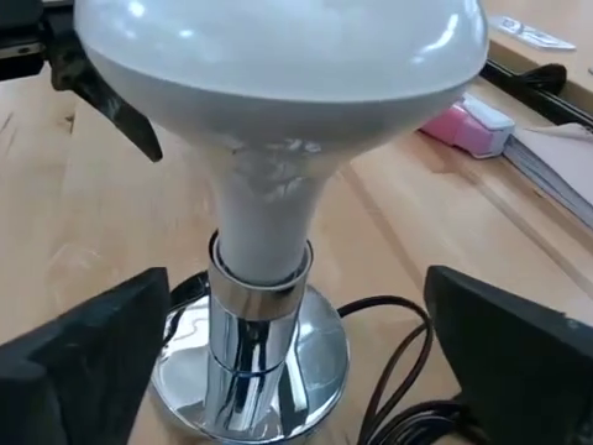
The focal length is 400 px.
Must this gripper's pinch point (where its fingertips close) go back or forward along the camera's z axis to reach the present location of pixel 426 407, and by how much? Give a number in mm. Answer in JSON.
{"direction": "forward", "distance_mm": 83}

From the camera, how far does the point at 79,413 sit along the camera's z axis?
61mm

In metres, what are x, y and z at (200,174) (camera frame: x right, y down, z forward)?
(-0.076, -0.037, 0.310)

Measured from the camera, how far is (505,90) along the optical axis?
559 millimetres

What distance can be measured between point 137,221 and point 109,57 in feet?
0.67

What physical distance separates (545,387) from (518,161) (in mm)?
376

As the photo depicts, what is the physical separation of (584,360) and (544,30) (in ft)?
2.99

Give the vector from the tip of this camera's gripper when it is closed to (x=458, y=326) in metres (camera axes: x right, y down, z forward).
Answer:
(0.037, 0.006, -0.014)

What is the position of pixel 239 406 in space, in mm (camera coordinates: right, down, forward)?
(-25, 78, 169)

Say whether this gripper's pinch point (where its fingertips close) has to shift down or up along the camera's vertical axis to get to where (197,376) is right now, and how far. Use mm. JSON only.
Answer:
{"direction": "down", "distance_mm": 51}

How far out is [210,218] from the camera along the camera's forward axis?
0.902ft

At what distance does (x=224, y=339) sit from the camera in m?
0.16

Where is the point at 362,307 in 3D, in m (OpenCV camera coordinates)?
(0.038, 0.049, 0.238)

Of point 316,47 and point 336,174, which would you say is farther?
point 336,174

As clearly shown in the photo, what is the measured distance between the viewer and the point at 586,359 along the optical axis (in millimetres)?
65

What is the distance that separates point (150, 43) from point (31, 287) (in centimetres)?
19.7

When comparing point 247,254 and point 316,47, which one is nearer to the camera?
point 316,47

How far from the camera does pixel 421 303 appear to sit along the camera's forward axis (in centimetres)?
25.1

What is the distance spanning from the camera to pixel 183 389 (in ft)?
0.57

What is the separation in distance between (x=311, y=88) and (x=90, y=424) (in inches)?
2.66

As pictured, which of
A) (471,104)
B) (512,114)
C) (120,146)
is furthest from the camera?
(512,114)

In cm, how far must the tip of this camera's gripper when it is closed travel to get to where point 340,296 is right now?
13.8

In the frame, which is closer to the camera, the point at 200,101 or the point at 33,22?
the point at 200,101

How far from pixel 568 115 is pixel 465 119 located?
7.37 inches

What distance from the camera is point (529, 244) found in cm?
31.3

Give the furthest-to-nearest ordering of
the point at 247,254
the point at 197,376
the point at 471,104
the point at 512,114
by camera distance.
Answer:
the point at 512,114, the point at 471,104, the point at 197,376, the point at 247,254

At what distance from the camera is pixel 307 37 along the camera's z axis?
0.219 feet
